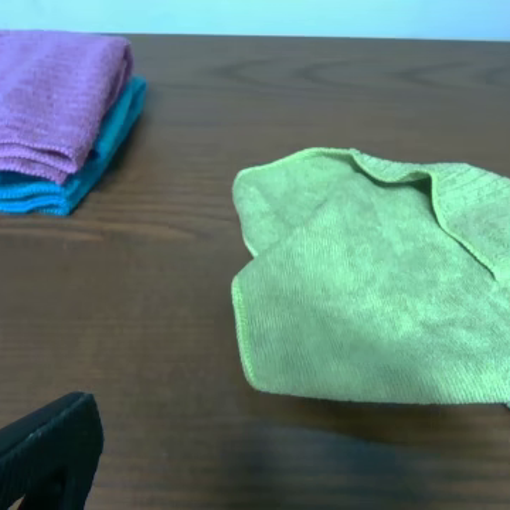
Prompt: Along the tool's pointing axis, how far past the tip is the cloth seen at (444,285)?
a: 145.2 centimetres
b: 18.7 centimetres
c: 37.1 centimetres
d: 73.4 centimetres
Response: b

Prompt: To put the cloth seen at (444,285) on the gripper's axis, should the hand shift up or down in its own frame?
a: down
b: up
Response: a

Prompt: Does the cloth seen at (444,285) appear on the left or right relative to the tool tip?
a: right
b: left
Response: a

